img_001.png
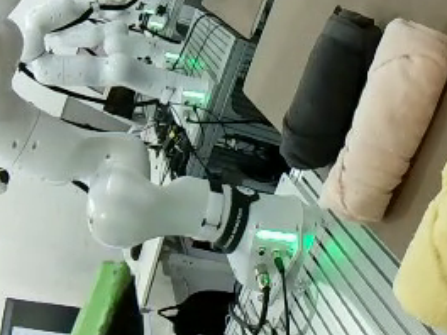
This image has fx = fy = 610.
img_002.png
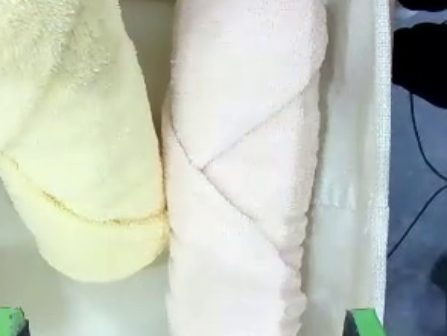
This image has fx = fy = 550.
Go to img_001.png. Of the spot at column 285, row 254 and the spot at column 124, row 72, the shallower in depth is the spot at column 285, row 254.
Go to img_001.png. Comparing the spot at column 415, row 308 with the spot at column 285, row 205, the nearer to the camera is the spot at column 415, row 308.
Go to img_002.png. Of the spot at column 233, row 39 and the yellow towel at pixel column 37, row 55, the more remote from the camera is the spot at column 233, row 39.
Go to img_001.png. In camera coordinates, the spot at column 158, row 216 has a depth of 106.6 centimetres.
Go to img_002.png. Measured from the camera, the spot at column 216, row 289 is 28.1 centimetres away.
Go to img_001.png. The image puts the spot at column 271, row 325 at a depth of 113.6 centimetres.
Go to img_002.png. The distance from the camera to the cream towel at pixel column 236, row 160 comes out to 25.6 centimetres.
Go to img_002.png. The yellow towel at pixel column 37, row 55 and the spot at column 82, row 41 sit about 1.8 centimetres from each other.
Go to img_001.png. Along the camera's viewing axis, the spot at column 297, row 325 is 107.2 centimetres out.
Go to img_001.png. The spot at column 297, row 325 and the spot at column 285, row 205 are 22.6 centimetres apart.
